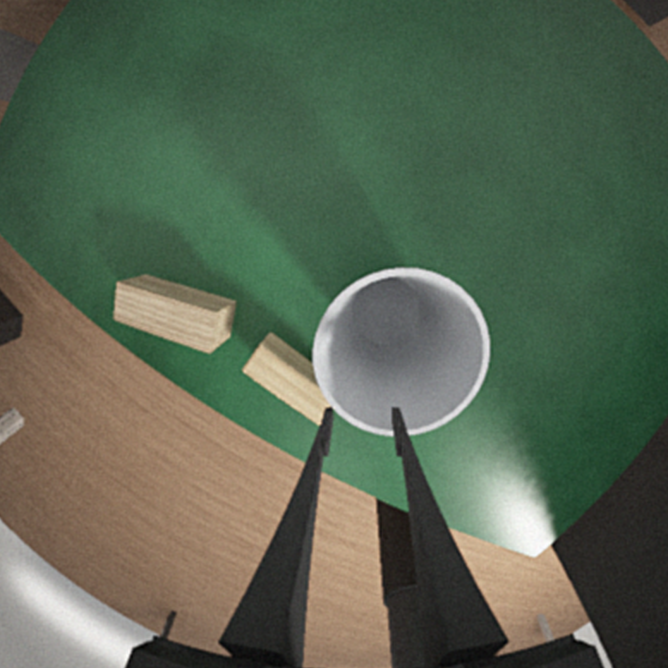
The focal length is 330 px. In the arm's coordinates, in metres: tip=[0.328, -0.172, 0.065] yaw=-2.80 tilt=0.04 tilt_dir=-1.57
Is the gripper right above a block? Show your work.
Block: pixel (287, 376)
Where the gripper would land: (362, 392)
Error right in the image ~ -0.054 m
Error up in the image ~ -0.012 m (measured parallel to the ground, though from here the point appears above the landing spot)
Image right, in the arm's axes = (cos(yaw), sin(yaw)) = (cos(-2.80), sin(-2.80)) = (-0.942, -0.335)
Image up, in the arm's axes = (-sin(yaw), cos(yaw)) = (0.335, -0.942)
Move = error right * image right + error up * image up = -0.054 * (-0.942, -0.335) + (-0.012) * (0.335, -0.942) = (0.047, 0.029) m
Target = tip + move = (0.328, -0.172) + (0.047, 0.029) = (0.375, -0.143) m
Length of the move = sqrt(0.047**2 + 0.029**2) = 0.055 m
Lined up (within 0.02 m)? 0.055 >= 0.02, so no
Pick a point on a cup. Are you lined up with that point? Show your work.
Cup: pixel (400, 351)
Where the gripper would land: (362, 392)
Error right in the image ~ 0.030 m
Error up in the image ~ 0.004 m
Image right, in the arm's axes = (cos(yaw), sin(yaw)) = (cos(-2.80), sin(-2.80)) = (-0.942, -0.335)
Image up, in the arm's axes = (-sin(yaw), cos(yaw)) = (0.335, -0.942)
Move = error right * image right + error up * image up = 0.030 * (-0.942, -0.335) + 0.004 * (0.335, -0.942) = (-0.027, -0.014) m
Target = tip + move = (0.328, -0.172) + (-0.027, -0.014) = (0.301, -0.186) m
Length of the move = sqrt((-0.027)**2 + (-0.014)**2) = 0.030 m
Lined up (within 0.02 m)? 0.030 >= 0.02, so no
